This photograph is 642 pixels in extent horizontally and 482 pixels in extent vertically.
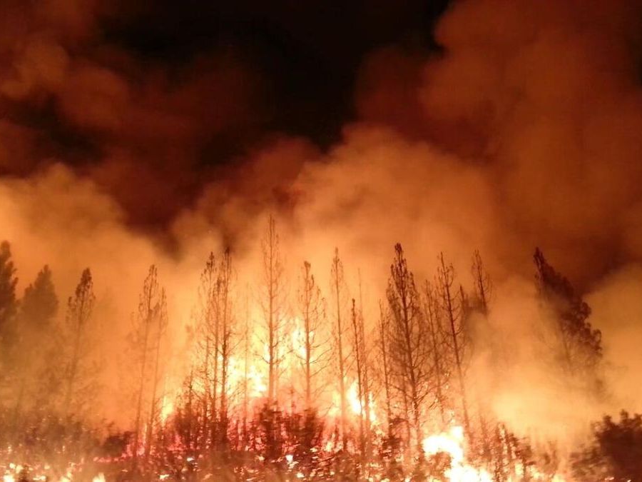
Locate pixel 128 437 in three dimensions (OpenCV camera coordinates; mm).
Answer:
(-4912, 4996, 14974)

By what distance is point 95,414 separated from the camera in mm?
22936

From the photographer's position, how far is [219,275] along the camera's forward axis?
26093 mm

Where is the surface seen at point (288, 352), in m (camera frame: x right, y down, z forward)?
(-1.26, 4.33, 22.92)

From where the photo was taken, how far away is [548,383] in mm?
21123

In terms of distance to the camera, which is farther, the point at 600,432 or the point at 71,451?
the point at 71,451

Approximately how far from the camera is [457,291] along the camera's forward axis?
25.2 metres

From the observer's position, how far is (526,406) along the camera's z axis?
1949cm

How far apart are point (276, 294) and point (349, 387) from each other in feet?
16.1

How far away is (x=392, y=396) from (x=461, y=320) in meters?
4.24

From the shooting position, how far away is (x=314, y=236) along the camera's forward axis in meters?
28.3

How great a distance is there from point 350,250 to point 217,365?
27.2 feet

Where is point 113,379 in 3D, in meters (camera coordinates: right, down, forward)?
(-8.97, 5.99, 25.45)

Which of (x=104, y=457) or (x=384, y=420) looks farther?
(x=384, y=420)

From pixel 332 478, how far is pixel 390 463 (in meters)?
1.29

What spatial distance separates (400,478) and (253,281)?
15.5m

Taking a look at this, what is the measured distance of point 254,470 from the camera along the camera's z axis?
34.6ft

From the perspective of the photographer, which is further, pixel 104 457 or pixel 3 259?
pixel 3 259

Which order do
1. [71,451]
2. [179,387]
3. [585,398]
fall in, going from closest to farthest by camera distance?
[71,451] < [585,398] < [179,387]

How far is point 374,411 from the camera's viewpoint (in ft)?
79.4

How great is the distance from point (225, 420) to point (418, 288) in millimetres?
10529

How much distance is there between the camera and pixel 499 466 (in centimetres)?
1211

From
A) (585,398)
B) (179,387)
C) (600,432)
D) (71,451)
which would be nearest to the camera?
(600,432)
